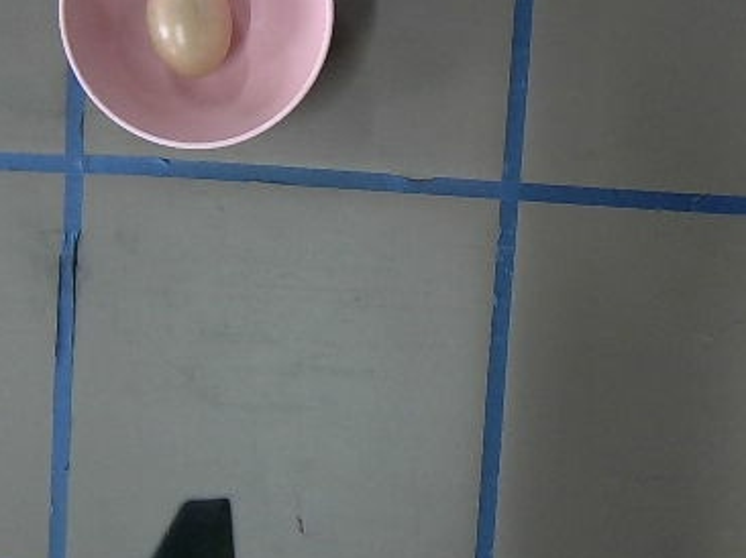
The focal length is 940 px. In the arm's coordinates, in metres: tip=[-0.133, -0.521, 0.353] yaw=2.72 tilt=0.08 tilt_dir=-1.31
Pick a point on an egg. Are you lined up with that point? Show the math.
Egg: pixel (188, 9)
Going straight down, the gripper lands at: (498, 258)
Offset right in the picture ≈ -0.158 m
Offset up in the picture ≈ 0.132 m
Picture right, in the arm's axes = (cos(yaw), sin(yaw)) = (cos(2.72), sin(2.72)) = (-0.912, 0.409)
Picture up, in the arm's axes = (-sin(yaw), cos(yaw)) = (-0.409, -0.912)
Move = offset right × picture right + offset up × picture up = -0.158 × (-0.912, 0.409) + 0.132 × (-0.409, -0.912) = (0.090, -0.185) m
Goal = tip + move = (-0.133, -0.521) + (0.090, -0.185) = (-0.043, -0.706) m
Distance to move = √(0.090² + (-0.185)²) = 0.206 m
Lined up (within 0.02 m)? 0.206 ≥ 0.02, so no
